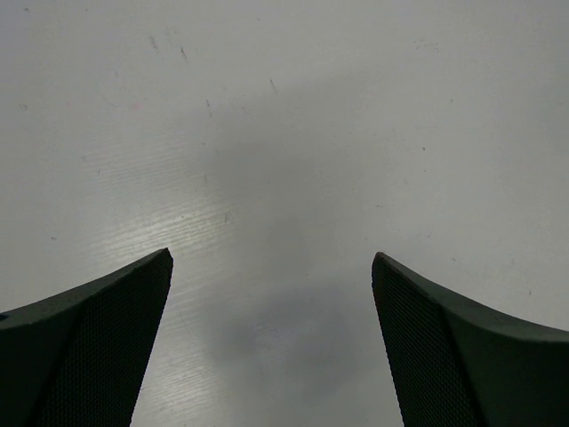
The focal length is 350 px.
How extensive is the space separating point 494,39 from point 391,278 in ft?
1.27

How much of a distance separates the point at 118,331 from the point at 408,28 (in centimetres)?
39.1

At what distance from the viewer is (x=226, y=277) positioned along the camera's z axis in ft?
0.98

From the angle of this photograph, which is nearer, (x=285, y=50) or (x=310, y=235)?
(x=310, y=235)

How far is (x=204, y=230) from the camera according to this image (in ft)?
0.99

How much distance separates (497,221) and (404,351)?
30.1cm

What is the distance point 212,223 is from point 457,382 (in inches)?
9.93

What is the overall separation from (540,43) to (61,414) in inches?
20.29

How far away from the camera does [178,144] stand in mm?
309

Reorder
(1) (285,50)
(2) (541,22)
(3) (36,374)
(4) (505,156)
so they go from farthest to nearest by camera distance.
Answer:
(2) (541,22) → (4) (505,156) → (1) (285,50) → (3) (36,374)

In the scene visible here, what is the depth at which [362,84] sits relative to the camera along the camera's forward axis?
344mm

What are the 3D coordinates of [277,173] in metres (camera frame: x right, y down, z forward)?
(-0.005, -0.038, 0.319)

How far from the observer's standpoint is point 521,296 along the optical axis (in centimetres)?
34.1

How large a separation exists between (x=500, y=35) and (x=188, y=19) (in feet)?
1.10

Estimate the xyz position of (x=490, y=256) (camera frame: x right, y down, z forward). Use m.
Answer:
(0.205, 0.040, 0.341)

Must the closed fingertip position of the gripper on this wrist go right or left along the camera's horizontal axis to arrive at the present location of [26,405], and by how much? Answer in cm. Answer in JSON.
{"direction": "left", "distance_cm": 4.6}

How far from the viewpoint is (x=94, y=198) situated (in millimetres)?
292

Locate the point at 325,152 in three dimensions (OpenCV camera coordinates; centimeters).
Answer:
(4.0, -6.0, 32.9)

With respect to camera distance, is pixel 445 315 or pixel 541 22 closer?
pixel 445 315

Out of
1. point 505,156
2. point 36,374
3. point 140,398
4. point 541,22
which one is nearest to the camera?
point 36,374

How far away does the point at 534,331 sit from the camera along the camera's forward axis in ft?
0.23

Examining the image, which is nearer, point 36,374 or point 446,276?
point 36,374

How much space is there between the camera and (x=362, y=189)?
1.081 ft

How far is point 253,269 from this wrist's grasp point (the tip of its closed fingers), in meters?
0.16

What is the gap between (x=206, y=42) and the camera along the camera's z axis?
0.33m

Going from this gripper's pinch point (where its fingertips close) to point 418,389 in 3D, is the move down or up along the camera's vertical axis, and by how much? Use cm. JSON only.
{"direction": "down", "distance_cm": 3.1}

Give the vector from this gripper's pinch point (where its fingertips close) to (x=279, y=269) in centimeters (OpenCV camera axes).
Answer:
(0.3, 2.9, 15.8)
